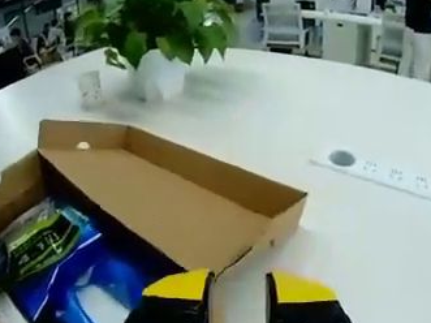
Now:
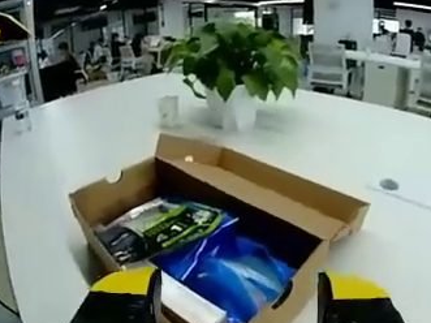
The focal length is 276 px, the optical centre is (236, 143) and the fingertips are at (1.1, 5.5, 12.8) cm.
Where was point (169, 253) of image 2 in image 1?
[25, 283]
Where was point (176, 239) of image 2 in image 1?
[33, 263]
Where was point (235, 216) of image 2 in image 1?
[97, 231]
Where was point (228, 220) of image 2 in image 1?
[87, 238]
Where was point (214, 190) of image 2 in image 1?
[81, 194]
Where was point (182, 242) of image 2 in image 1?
[38, 268]
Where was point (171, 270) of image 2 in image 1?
[26, 306]
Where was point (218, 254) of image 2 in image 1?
[90, 280]
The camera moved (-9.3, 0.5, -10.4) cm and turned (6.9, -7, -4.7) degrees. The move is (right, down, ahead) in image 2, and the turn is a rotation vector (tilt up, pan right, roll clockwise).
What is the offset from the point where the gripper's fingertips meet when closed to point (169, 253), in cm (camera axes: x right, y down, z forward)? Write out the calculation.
Same point in image 1: (25, 283)
Lens distortion: too large to triangulate
Depth by eye ≈ 26.3 cm
Right of the camera ≈ -6.9 cm
Down from the camera ≈ 11.3 cm
From the fingertips = (right, down, depth) - fingertips = (-6.9, 11.3, 26.3) - (1.1, 5.5, 12.8) = (-8.0, 5.8, 13.5) cm
Would the fingertips close on that exact spot? no
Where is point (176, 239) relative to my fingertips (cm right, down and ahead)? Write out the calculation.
Same point in image 1: (33, 263)
Lens distortion: too large to triangulate
Depth by eye ≈ 28.1 cm
Right of the camera ≈ -6.6 cm
Down from the camera ≈ 10.4 cm
From the fingertips = (right, down, depth) - fingertips = (-6.6, 10.4, 28.1) - (1.1, 5.5, 12.8) = (-7.7, 4.9, 15.3) cm
Would the fingertips close on that exact spot? no
